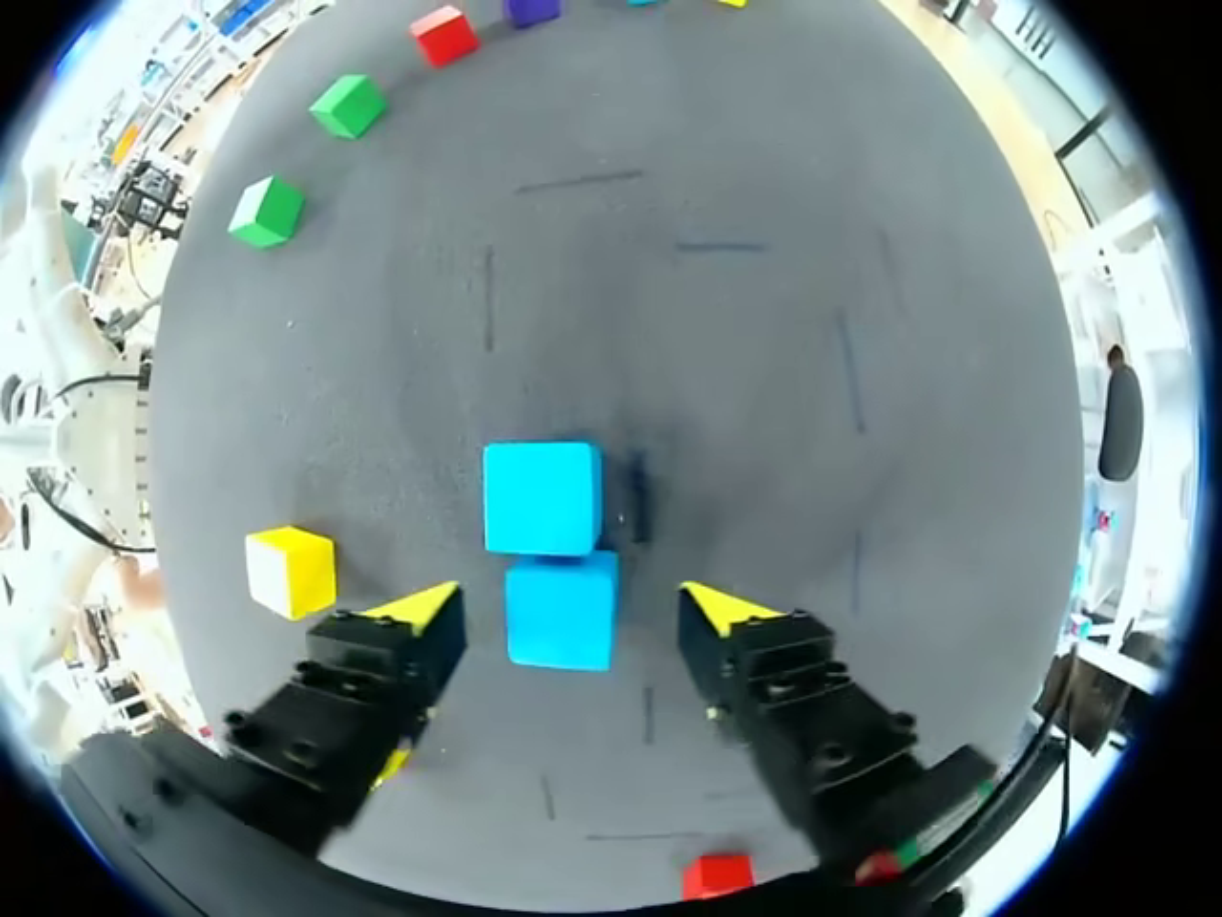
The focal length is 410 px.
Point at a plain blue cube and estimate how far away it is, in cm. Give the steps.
Pixel: (541, 486)
Edges: (484, 498), (600, 498)
Apparent size = 600 − 484 = 116 px
Physical size ≈ 3.1 cm
Depth = focal length × physical size ÷ apparent size = 410 × 3.1 ÷ 116 = 11.0 cm
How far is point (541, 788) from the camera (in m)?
0.133
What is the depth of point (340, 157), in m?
0.154
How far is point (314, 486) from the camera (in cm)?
14.9
